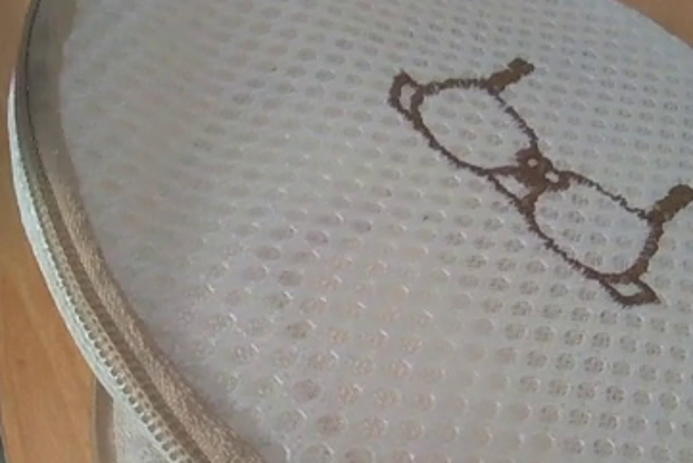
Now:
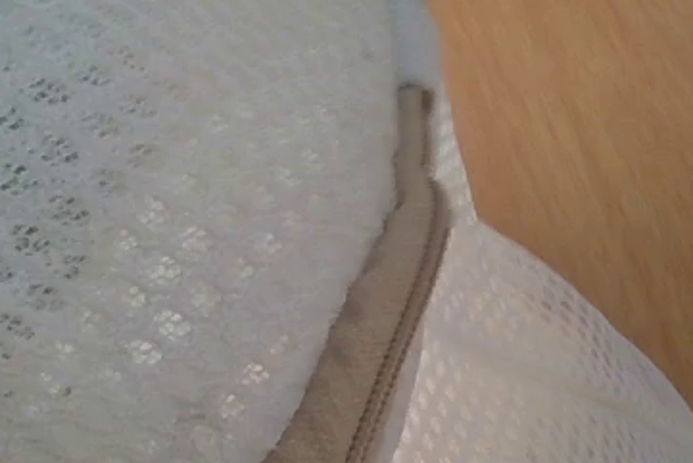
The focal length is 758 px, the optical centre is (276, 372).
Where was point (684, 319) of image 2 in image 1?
hidden
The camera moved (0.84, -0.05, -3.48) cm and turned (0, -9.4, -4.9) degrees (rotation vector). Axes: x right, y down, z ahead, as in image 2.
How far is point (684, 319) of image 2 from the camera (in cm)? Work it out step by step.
Same point in image 1: hidden, so can't triangulate
Depth by eye ≈ 24.4 cm
